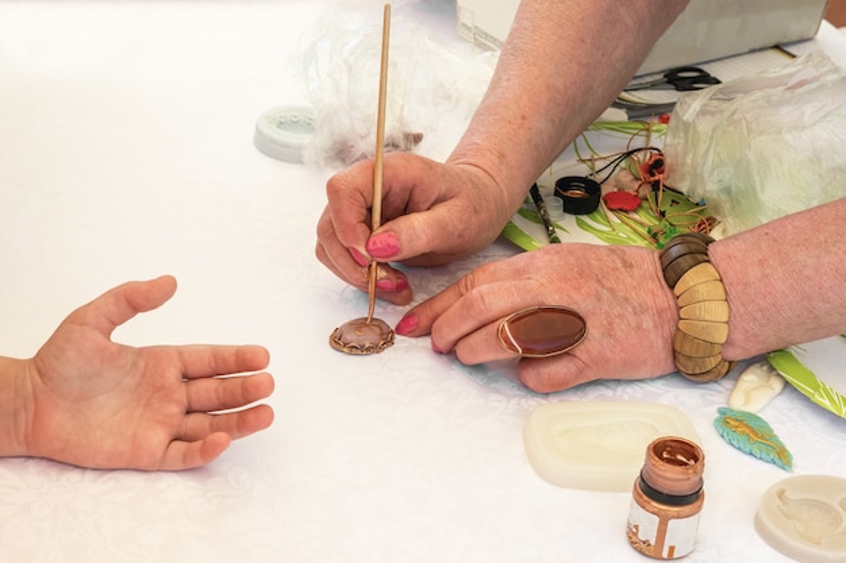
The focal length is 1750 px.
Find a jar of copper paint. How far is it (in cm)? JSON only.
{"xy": [666, 500], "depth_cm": 76.5}
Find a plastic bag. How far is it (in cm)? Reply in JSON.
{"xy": [408, 93], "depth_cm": 110.8}
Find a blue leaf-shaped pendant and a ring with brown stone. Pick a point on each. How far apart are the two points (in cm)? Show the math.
Blue leaf-shaped pendant: at (752, 436), depth ≈ 85.4 cm
Ring with brown stone: at (542, 331), depth ≈ 87.1 cm
Difference in the image plane ≈ 11.3 cm
Depth difference = 87.1 − 85.4 = 1.7 cm
Straight-line distance = √(difference in the image plane² + depth difference²) = √(11.3² + 1.7²) = 11.4 cm
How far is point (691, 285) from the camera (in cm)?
88.2
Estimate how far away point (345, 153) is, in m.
1.094
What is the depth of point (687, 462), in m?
0.765
